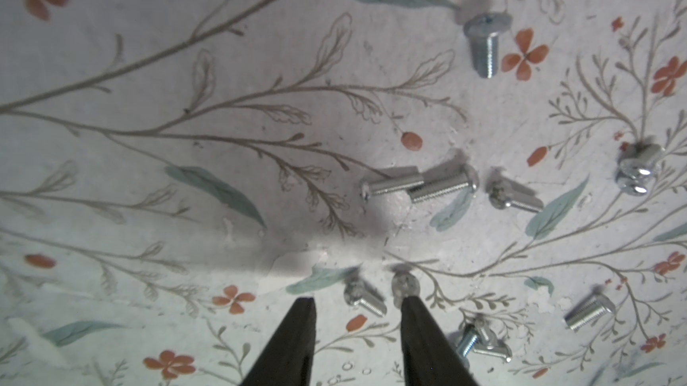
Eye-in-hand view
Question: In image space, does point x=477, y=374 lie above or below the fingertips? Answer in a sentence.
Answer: Point x=477, y=374 appears below the fingertips in the picture.

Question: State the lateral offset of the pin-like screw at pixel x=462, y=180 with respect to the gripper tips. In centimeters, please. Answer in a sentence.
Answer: The TCP must translate sideways to align with the pin-like screw at pixel x=462, y=180, by 3.6 cm right.

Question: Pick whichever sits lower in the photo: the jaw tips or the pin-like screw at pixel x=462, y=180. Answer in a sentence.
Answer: In the photo, the jaw tips appear lower than the pin-like screw at pixel x=462, y=180.

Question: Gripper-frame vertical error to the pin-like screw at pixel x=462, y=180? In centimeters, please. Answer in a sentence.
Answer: The gripper's vertical error to the pin-like screw at pixel x=462, y=180, expressed in its own frame, is 3.7 cm up.

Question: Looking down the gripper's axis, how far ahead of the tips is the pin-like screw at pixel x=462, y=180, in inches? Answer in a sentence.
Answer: The approach-axis offset between the TCP and the pin-like screw at pixel x=462, y=180 is 0.9 in.

